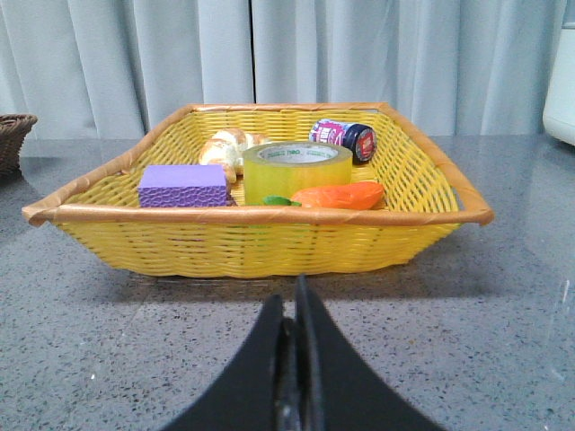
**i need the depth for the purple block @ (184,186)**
About 31.0 centimeters.

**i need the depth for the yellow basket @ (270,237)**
About 28.0 centimeters.

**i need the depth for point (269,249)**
About 28.9 centimeters.

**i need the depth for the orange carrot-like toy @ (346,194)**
About 38.4 centimeters.

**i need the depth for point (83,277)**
About 34.2 centimeters.

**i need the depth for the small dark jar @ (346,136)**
About 54.2 centimeters.

